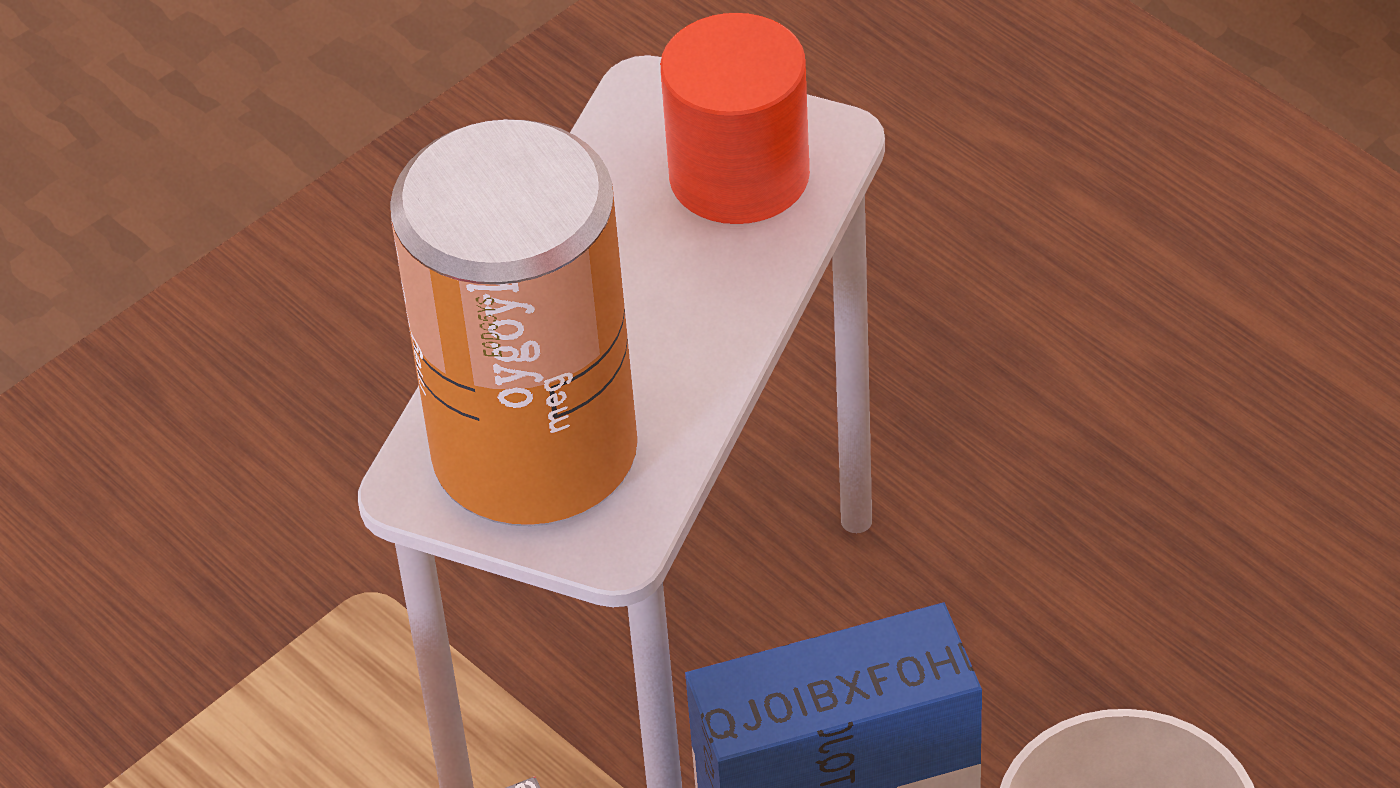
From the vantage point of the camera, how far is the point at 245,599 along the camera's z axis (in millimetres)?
1398

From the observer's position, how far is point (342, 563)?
4.615 feet

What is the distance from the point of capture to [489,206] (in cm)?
107.6

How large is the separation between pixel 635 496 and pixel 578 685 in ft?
0.718

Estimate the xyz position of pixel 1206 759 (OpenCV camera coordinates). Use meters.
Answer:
(0.172, 0.124, 1.247)

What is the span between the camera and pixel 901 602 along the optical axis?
138.1 cm

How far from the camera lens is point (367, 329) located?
58.42 inches

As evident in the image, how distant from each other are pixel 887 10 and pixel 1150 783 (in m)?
0.441

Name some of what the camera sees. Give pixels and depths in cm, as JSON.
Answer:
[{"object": "cylinder", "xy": [736, 117], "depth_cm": 119.4}]

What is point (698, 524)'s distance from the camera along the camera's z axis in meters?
1.410

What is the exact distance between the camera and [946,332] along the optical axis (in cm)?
146.7

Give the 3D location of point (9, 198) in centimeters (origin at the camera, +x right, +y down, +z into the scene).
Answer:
(-52.9, -15.0, 281.1)

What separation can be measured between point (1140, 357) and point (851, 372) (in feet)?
0.561

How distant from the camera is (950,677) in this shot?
3.741 feet

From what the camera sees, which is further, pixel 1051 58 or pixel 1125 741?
pixel 1051 58

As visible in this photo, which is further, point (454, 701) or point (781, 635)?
point (781, 635)

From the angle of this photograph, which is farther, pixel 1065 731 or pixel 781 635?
pixel 781 635

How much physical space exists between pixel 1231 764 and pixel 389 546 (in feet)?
1.158
